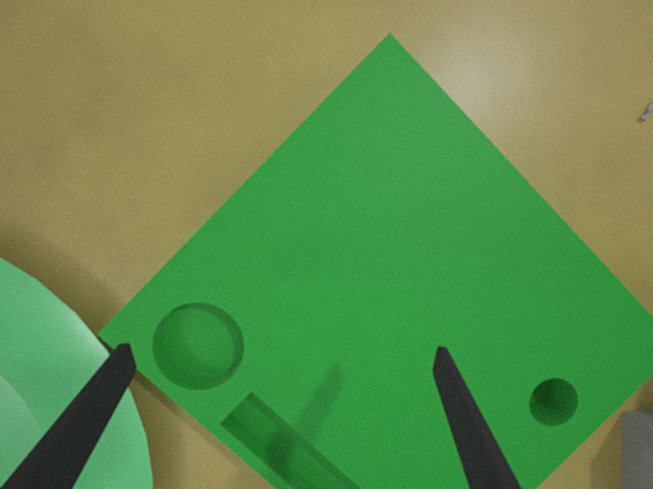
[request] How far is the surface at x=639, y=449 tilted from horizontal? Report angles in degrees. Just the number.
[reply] 90
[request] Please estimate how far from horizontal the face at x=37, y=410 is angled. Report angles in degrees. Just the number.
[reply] 17
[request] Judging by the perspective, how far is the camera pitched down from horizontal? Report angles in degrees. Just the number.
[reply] 84
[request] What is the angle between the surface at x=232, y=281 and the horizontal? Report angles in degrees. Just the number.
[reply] 0
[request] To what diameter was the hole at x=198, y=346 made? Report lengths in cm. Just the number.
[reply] 4.1
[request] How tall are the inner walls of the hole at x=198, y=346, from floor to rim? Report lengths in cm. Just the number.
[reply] 1.2
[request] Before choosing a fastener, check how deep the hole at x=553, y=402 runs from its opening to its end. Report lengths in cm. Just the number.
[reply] 2.1
